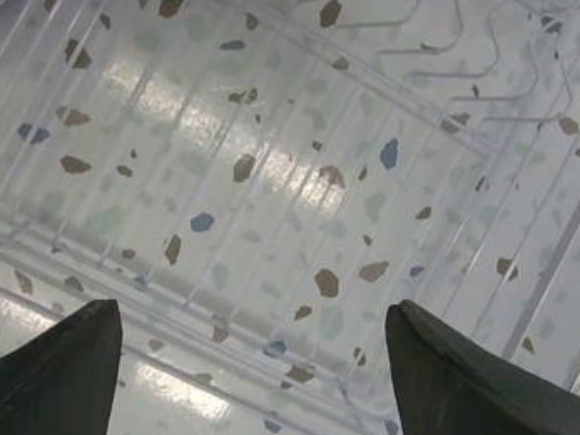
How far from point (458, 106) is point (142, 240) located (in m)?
0.240

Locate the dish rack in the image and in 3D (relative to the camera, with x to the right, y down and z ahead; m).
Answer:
(261, 153), at (-0.019, -0.043, 0.444)

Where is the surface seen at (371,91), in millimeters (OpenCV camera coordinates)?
(56, -87, 459)

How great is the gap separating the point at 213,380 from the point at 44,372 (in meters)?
0.360

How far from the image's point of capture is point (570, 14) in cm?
49.0

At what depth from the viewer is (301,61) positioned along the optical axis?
447mm

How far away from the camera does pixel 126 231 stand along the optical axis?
0.426 metres

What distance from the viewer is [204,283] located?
1.442 ft

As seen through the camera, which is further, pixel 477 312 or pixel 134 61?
pixel 477 312

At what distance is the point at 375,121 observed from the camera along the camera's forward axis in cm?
46.1

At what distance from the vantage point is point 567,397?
0.291 ft

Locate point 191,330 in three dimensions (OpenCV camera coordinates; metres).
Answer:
(-0.066, 0.076, 0.439)

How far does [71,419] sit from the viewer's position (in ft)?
0.351

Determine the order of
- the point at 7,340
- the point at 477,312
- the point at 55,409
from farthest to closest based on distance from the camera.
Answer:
the point at 477,312 → the point at 7,340 → the point at 55,409

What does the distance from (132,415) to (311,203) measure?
18.7 centimetres

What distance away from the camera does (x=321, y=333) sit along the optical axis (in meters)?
0.459

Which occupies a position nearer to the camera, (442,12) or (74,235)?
(74,235)

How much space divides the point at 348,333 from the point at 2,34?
0.301 metres
